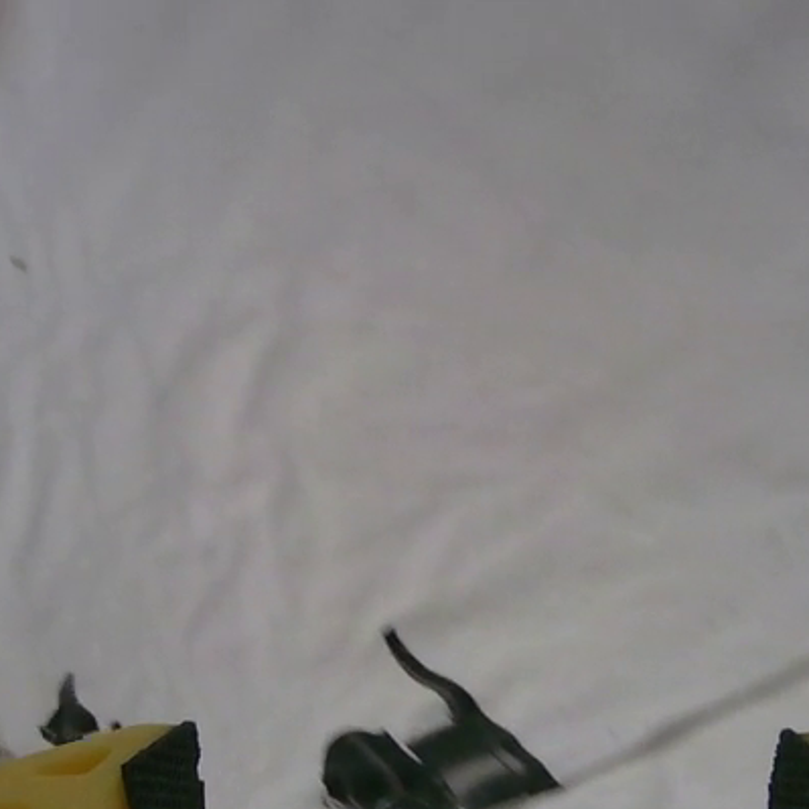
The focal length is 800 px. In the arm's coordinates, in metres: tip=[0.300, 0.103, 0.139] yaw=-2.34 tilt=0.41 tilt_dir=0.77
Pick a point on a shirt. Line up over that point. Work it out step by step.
Shirt: pixel (501, 361)
Where the gripper would land: (690, 417)
Offset right in the picture ≈ -0.051 m
Offset up in the picture ≈ 0.008 m
Picture right, in the arm's axes = (cos(yaw), sin(yaw)) = (cos(-2.34), sin(-2.34)) = (-0.696, -0.718)
Picture up, in the arm's axes = (-sin(yaw), cos(yaw)) = (0.718, -0.696)
Move = offset right * picture right + offset up * picture up = -0.051 * (-0.696, -0.718) + 0.008 * (0.718, -0.696) = (0.041, 0.031) m
New position = tip + move = (0.300, 0.103) + (0.041, 0.031) = (0.341, 0.134) m
Length of the move = sqrt(0.041^2 + 0.031^2) = 0.051 m
Lined up before moving (within 0.02 m)? 0.051 >= 0.02, so no
